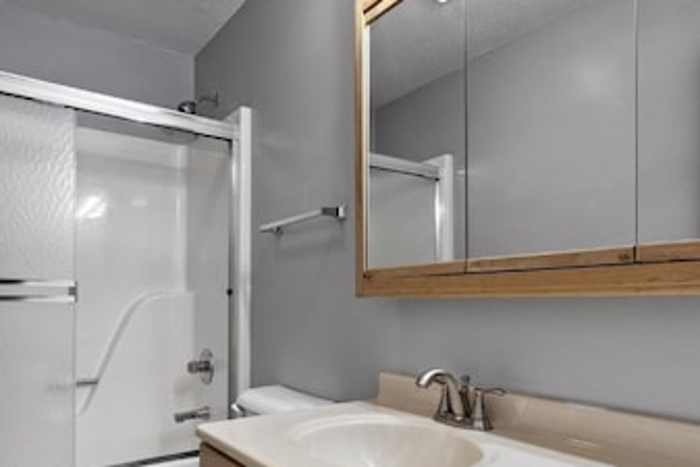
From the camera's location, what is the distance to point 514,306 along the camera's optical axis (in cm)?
115

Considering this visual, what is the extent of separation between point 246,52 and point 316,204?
100cm

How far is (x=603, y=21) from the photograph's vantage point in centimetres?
103

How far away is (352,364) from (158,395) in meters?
1.30

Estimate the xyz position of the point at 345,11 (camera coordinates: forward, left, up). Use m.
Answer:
(1.86, 0.00, 0.71)

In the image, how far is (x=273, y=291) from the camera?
213 centimetres

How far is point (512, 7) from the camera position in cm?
124

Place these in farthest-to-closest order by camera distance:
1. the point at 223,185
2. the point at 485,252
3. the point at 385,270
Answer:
the point at 223,185 > the point at 385,270 > the point at 485,252

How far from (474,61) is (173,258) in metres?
1.97

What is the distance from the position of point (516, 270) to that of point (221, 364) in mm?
1665

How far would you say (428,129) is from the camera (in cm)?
142

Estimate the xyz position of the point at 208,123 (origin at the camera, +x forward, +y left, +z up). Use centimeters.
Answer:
(240, 60, 45)

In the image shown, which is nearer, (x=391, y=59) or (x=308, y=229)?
(x=391, y=59)

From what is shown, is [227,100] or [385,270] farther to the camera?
[227,100]

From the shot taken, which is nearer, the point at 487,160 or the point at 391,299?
the point at 487,160

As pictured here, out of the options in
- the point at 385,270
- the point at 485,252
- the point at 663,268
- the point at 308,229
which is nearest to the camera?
the point at 663,268

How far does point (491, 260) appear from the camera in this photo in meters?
1.16

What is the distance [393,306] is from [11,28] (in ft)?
7.62

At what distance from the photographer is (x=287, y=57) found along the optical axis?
2179mm

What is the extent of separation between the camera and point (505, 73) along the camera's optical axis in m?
1.23

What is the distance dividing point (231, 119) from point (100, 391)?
142cm

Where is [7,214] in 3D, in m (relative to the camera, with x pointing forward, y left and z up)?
(2.08, 1.27, 0.05)

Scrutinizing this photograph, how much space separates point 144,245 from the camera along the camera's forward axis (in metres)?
2.77
